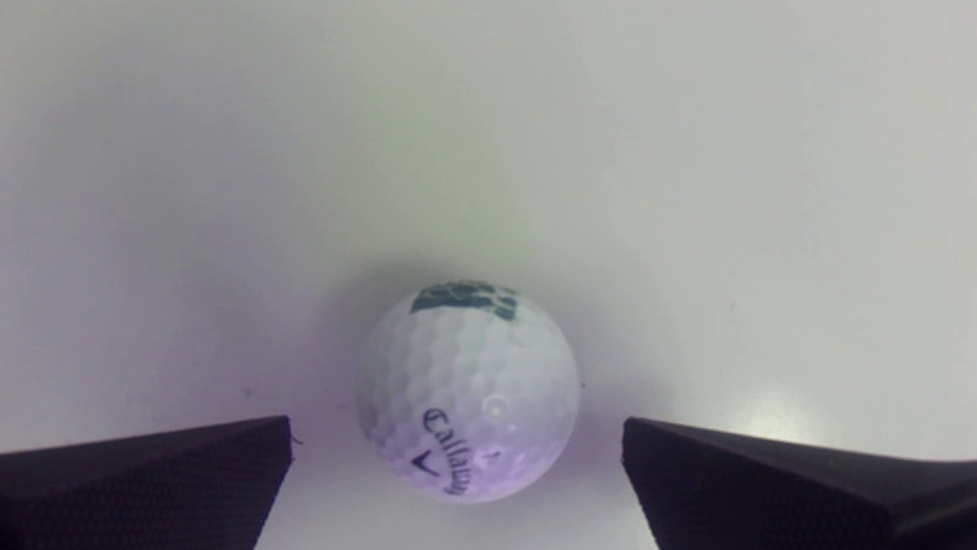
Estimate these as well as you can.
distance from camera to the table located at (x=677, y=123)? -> 5.1 inches from the camera.
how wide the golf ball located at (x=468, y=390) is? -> The golf ball located at (x=468, y=390): about 1.6 inches.
